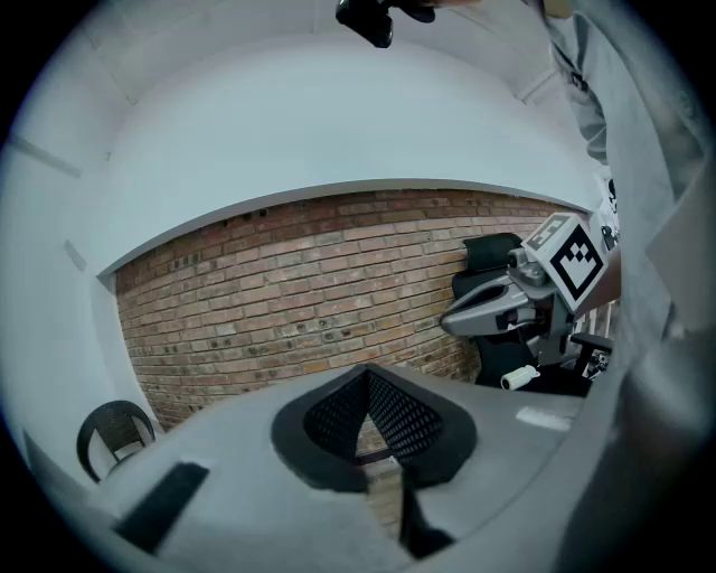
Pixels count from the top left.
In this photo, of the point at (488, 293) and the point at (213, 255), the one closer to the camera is the point at (488, 293).
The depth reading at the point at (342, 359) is 71.0 centimetres.
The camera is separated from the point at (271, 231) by 65.9 centimetres.
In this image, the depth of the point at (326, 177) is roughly 54.6 centimetres.
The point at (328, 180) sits 54.8 centimetres from the camera.
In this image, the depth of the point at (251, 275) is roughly 64.7 centimetres.
